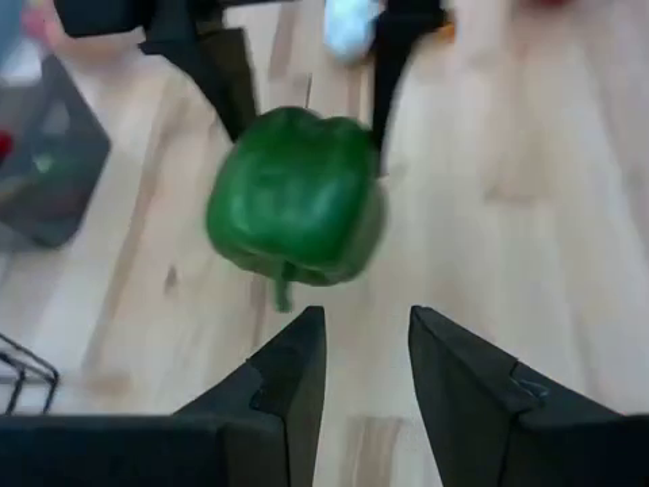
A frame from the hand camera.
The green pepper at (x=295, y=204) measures 7.6 cm across.
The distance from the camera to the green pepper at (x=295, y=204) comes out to 16.9 cm.
